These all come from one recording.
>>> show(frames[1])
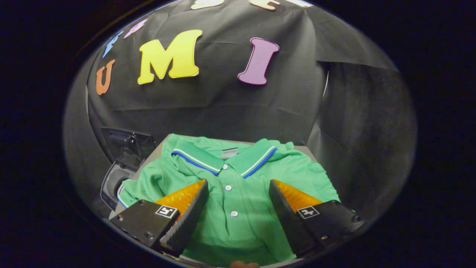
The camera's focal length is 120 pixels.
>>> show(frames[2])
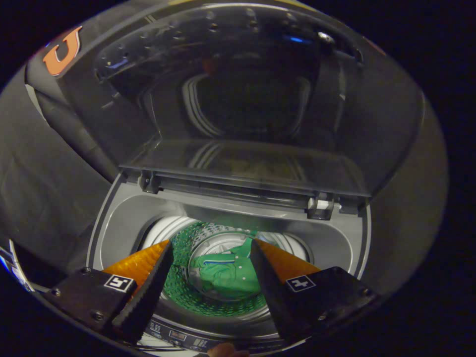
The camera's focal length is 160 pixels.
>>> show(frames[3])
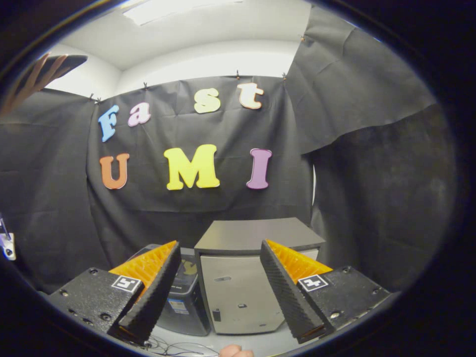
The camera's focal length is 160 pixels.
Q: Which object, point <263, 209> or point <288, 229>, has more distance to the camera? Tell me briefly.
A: Point <263, 209>, it's more distant.
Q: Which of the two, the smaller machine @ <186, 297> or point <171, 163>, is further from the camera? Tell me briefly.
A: Point <171, 163> is deeper.
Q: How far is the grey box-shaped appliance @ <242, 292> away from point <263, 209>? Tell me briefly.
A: About 0.69 m apart.
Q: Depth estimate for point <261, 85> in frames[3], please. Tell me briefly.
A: Close to 1.05 m.
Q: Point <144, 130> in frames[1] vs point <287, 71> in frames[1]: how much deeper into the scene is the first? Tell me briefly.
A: Point <144, 130> in frames[1] is 0.15 m farther back.
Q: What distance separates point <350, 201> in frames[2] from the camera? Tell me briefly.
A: It's 0.16 m away.
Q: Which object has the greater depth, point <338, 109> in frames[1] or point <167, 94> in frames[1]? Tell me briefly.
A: It's point <167, 94> in frames[1].
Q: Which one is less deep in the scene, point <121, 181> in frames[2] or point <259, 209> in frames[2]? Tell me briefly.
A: Should be point <259, 209> in frames[2].
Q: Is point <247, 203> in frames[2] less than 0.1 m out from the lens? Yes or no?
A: no
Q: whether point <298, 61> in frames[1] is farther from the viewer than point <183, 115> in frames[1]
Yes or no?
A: no
